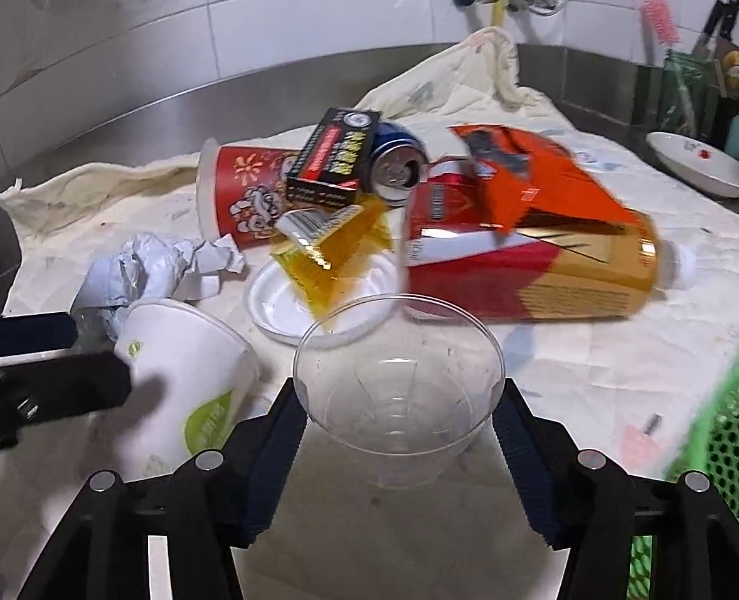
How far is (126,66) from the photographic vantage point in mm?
340

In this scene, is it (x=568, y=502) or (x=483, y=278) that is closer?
(x=568, y=502)

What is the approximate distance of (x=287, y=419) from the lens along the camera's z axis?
0.10 metres

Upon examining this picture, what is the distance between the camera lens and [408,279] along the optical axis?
0.19 m

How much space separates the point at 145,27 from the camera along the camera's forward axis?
12.65 inches

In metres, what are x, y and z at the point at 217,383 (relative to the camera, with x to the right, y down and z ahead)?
(-0.062, 0.034, 0.146)

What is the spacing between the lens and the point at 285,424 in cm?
9.8

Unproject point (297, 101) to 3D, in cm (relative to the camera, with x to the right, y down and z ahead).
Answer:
(-9.9, -26.0, 45.4)

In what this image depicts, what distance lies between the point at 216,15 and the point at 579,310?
50.2 cm

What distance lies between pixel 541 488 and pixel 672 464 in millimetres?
142

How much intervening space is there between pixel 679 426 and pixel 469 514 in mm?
123

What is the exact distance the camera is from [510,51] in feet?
1.41

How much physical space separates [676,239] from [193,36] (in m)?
0.57

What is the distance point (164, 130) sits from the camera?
1.305 feet

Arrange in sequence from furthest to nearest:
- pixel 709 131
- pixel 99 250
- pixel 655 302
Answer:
pixel 709 131, pixel 99 250, pixel 655 302

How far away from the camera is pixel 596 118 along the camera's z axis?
55.3 centimetres

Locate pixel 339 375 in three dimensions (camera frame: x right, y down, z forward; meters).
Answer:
(-0.011, 0.026, 0.133)

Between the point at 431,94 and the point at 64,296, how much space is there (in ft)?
1.71

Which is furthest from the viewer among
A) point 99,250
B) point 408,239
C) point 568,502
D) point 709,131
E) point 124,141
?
point 709,131

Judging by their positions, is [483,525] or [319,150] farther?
[319,150]

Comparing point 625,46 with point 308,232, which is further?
point 625,46

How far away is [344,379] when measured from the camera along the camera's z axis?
13.4 cm

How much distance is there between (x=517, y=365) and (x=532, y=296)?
0.120 feet
